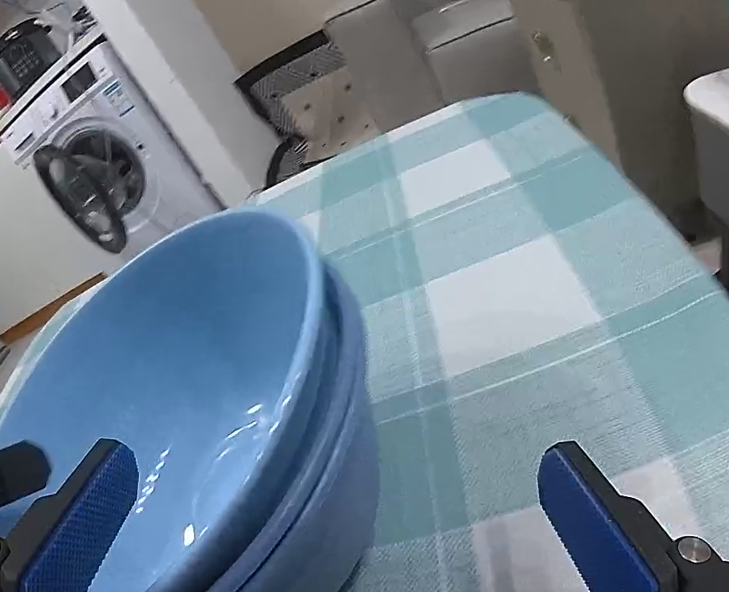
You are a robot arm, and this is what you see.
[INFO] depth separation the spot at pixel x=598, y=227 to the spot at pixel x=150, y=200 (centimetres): 135.3
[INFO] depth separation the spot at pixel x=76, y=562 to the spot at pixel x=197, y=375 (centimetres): 14.1
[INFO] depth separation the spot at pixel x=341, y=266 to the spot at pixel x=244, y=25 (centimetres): 139.2
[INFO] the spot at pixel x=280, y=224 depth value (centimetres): 15.9
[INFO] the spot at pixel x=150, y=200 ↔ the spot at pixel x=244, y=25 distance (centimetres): 81.5
